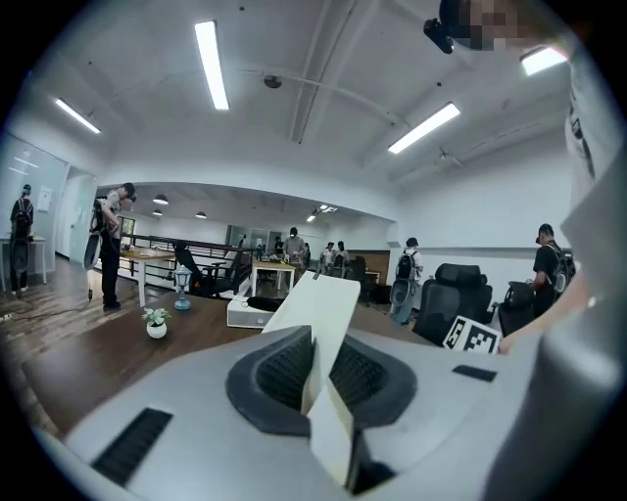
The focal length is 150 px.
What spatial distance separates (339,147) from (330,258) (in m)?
3.050

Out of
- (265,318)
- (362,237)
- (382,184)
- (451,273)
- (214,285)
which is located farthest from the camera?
(362,237)

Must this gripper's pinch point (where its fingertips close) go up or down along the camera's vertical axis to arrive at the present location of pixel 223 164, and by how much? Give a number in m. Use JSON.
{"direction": "up", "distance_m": 1.731}

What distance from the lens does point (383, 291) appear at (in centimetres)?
344.7

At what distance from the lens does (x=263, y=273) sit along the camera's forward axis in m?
4.022

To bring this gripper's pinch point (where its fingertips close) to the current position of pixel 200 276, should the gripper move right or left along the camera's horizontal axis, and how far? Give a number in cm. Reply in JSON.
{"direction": "left", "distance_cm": 161.2}

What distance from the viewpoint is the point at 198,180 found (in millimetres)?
2216

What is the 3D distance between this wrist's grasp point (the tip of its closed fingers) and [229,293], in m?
2.965

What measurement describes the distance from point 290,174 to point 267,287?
2.731 m

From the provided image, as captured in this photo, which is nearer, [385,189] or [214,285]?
[214,285]

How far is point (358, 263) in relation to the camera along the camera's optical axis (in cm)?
364.4

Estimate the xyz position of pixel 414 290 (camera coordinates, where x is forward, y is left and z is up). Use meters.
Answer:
(2.010, -1.549, -0.601)

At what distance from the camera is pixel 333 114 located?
202.6cm

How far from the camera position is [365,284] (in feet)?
12.158

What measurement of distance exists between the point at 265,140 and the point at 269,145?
0.160m

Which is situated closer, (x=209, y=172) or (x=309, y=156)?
(x=209, y=172)

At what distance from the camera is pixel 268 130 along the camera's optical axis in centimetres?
249.1

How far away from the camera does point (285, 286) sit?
12.031 ft

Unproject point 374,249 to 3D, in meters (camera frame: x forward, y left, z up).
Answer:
(4.198, -1.758, 0.080)

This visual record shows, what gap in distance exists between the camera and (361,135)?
2398 millimetres

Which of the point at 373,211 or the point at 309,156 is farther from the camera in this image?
the point at 373,211

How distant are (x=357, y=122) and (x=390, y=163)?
3.949 feet

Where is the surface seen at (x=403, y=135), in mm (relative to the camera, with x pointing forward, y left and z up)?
(1570, -1231, 1639)

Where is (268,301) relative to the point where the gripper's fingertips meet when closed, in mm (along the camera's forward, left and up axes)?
(450, 195, -149)

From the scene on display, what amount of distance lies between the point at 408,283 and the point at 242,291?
300.9 cm

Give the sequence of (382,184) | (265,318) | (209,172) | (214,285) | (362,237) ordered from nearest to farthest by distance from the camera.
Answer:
1. (265,318)
2. (214,285)
3. (209,172)
4. (382,184)
5. (362,237)

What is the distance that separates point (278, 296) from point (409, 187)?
3991 mm
